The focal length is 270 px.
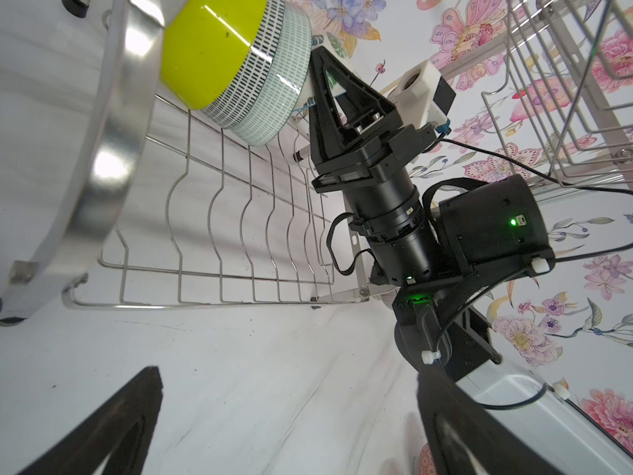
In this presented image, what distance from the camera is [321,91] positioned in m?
0.21

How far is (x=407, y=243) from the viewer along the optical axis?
24.0cm

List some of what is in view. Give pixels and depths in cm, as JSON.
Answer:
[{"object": "pale green bowl", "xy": [271, 94], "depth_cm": 19.6}, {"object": "lime green bowl", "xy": [202, 54], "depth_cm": 15.3}]

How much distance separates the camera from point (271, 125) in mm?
213

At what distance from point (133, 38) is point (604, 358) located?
899 mm

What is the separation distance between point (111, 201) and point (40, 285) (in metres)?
0.05

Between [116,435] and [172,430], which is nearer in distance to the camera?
[116,435]

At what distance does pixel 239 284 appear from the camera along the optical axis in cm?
27.9

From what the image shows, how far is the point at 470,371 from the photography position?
234mm

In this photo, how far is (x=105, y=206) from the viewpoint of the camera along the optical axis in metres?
0.07

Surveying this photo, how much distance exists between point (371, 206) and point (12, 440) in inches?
10.24

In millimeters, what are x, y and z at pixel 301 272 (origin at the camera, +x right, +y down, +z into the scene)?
(-23, 45, 380)

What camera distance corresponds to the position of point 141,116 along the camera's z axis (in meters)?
0.07

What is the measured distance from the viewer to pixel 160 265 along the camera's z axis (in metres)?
0.21

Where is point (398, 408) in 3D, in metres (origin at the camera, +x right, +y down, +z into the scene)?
(0.157, 0.311, 0.545)

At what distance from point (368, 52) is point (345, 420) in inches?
20.82

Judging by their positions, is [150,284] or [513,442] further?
[150,284]

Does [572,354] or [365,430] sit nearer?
[365,430]
